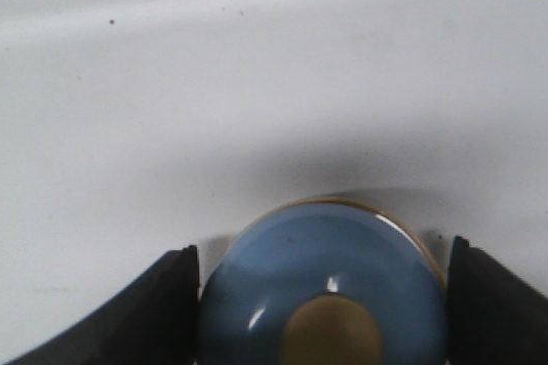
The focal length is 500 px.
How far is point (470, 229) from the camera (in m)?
0.136
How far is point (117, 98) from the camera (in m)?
0.136
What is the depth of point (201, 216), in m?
0.133
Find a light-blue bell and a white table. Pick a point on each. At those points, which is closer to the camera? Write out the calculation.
Light-blue bell: at (322, 319), depth ≈ 9.4 cm
White table: at (322, 79), depth ≈ 13.9 cm
Depths: 9.4 < 13.9
Closer to the camera: light-blue bell
